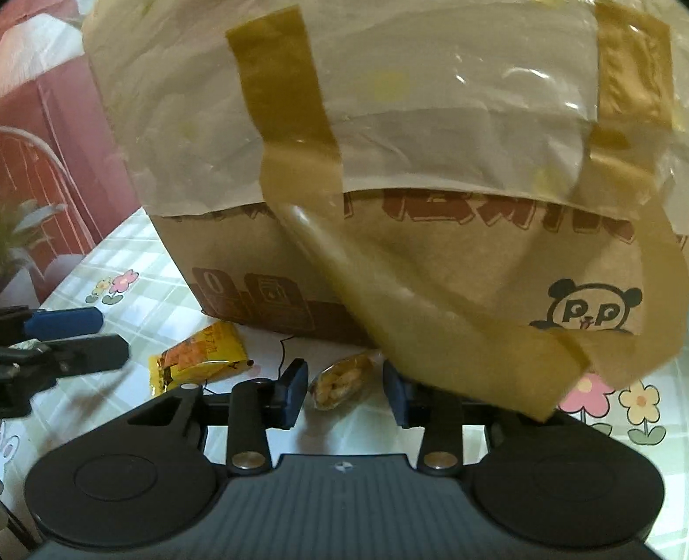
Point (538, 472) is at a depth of 1.8 in.
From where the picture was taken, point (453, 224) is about 4.2 in away.
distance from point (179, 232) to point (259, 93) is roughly 4.1 in
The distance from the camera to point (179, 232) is 6.6 in.
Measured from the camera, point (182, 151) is 4.9 in away.
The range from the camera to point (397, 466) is 2.1 in.
